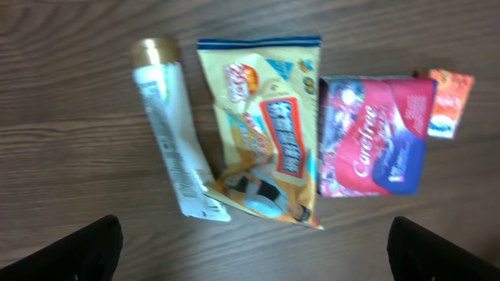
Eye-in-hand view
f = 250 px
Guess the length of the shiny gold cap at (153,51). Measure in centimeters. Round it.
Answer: 5 cm.
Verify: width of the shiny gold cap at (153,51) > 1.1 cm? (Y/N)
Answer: Y.
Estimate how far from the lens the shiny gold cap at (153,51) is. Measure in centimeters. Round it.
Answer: 24 cm.
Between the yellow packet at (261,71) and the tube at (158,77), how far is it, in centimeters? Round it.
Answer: 10 cm.
